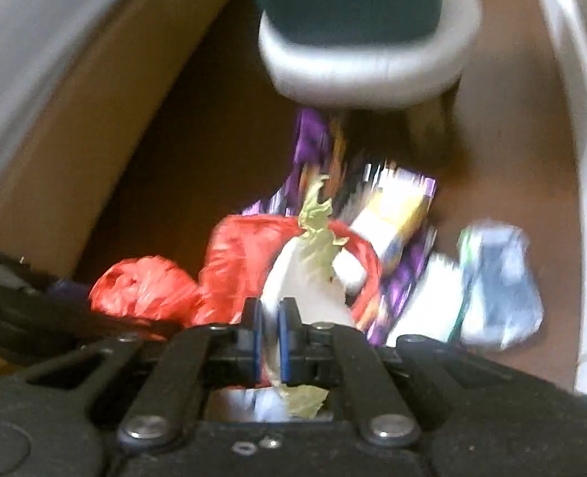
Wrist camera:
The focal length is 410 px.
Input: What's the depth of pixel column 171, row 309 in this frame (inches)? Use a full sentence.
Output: The range from the camera to pixel column 171, row 309 is 8.4 inches.
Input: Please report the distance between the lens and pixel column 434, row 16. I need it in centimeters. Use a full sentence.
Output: The distance from the camera to pixel column 434, row 16 is 33.5 centimeters.
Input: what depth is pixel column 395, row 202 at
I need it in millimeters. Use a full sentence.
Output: Pixel column 395, row 202 lies at roughly 436 millimeters from the camera.
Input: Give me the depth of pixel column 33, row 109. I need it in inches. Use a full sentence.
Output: In camera coordinates, pixel column 33, row 109 has a depth of 13.7 inches.
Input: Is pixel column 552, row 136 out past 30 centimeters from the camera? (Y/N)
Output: Y
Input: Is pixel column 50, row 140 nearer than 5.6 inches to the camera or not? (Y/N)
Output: N
